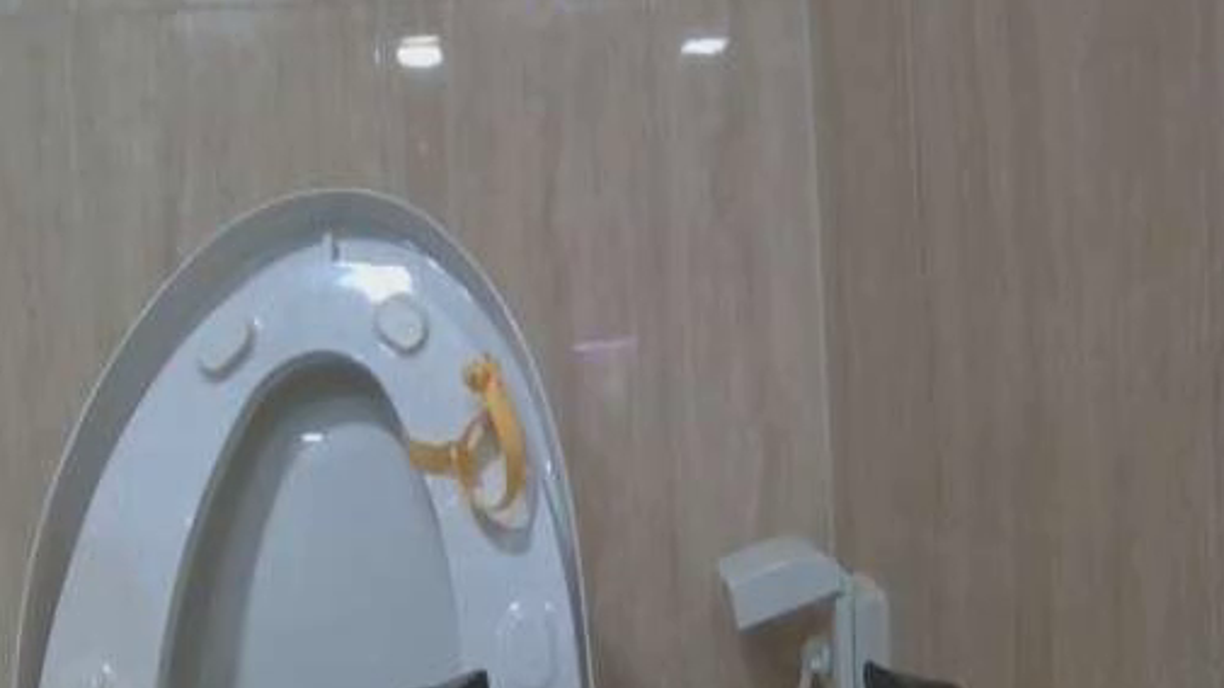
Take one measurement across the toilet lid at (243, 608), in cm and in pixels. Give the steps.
Real span ≈ 36.4 cm
Edge pixels: (26, 620), (580, 591)
Span in the image = sqrt((580 - 26)^2 + (620 - 591)^2) = 555 px
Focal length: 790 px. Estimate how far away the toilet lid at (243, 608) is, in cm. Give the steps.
Distance = focal length * real span / span in the image = 790 * 36.4 / 555 = 51.8 cm
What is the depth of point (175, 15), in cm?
80.6
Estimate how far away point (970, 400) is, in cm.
57.5
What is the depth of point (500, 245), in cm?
85.1
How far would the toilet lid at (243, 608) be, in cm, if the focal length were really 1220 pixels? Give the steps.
Distance = focal length * real span / span in the image = 1220 * 36.4 / 555 = 80.0 cm
